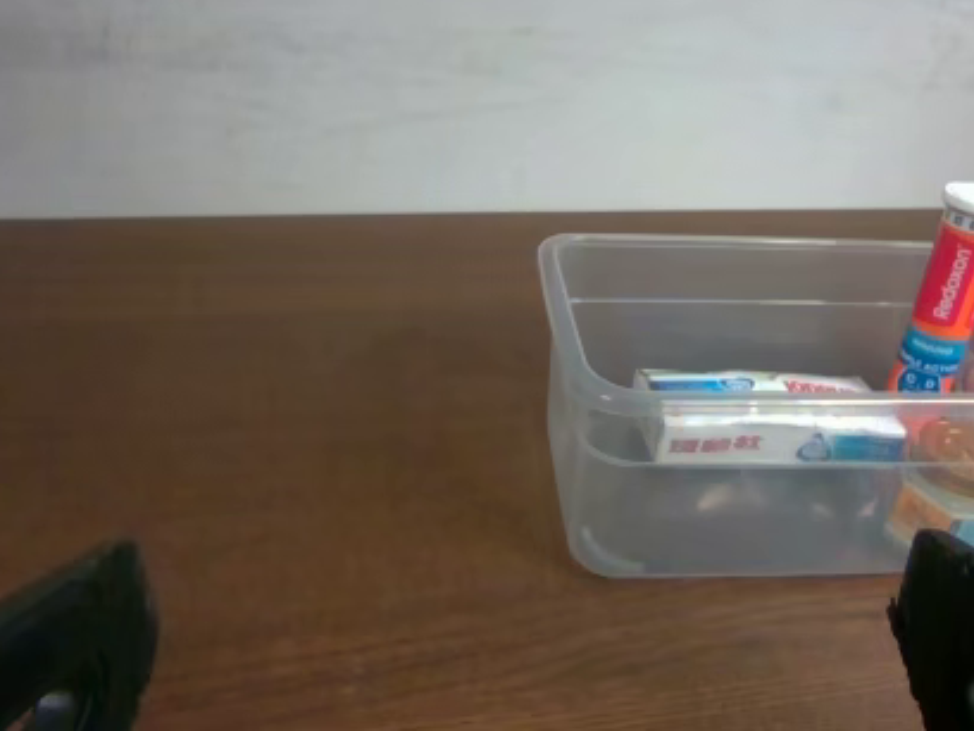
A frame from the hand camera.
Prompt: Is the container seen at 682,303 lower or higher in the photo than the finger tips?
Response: higher

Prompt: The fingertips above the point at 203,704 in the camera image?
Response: yes

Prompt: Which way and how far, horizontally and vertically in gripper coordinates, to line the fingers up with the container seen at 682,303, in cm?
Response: right by 7.4 cm and down by 9.7 cm

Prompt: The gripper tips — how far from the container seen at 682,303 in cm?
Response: 30.1 cm

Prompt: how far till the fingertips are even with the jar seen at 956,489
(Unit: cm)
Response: 16.8 cm

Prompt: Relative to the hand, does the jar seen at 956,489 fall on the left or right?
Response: right

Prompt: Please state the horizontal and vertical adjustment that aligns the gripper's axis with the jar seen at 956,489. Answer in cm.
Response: right by 16.6 cm and down by 12.6 cm

